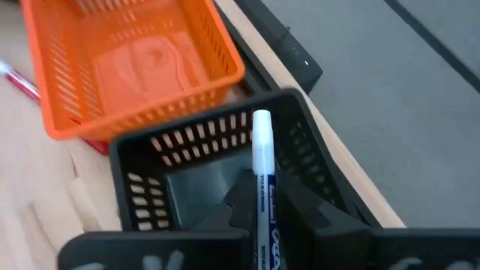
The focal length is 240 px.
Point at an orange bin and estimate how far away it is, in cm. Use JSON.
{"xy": [139, 66], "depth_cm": 20.4}
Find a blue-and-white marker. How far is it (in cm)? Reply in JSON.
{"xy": [267, 250], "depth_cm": 8.5}
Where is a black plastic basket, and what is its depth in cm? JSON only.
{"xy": [178, 160], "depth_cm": 17.7}
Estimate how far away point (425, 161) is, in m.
1.09
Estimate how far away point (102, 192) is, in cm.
17.1
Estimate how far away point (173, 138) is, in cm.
14.4
